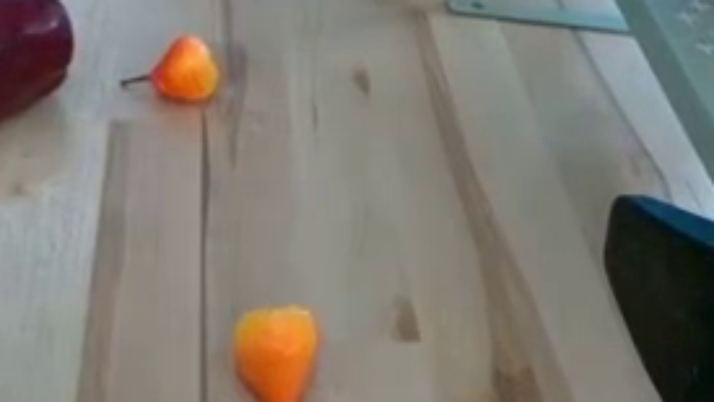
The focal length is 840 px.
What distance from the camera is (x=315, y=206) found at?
381 mm

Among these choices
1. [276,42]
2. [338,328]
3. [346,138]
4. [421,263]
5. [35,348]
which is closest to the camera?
[35,348]

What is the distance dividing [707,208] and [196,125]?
253 millimetres

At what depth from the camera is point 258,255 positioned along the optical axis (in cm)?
35.6

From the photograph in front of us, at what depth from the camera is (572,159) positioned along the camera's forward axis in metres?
0.443

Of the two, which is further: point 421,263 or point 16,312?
point 421,263

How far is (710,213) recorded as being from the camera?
439mm

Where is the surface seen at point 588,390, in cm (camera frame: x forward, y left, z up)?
(35.4, -8.8, -7.2)

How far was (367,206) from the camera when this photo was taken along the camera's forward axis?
389mm

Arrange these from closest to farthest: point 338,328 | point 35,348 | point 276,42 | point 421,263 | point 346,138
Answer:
point 35,348 < point 338,328 < point 421,263 < point 346,138 < point 276,42

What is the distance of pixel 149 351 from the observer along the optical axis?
0.315 m

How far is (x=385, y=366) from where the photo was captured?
1.109 ft

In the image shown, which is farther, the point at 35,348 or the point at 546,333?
the point at 546,333

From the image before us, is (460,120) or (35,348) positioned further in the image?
(460,120)

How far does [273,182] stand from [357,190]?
0.126 ft

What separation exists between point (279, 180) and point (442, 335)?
0.323ft

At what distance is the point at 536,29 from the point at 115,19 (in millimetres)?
247

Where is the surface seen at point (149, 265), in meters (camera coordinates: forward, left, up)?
(0.339, 0.084, -0.026)

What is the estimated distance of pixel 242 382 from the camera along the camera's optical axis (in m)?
0.317

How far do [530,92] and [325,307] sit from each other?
19.2 centimetres

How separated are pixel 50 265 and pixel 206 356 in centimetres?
7.2

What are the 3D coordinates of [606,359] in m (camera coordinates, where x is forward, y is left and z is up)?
(0.367, -0.098, -0.062)

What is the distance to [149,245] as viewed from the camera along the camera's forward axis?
345mm
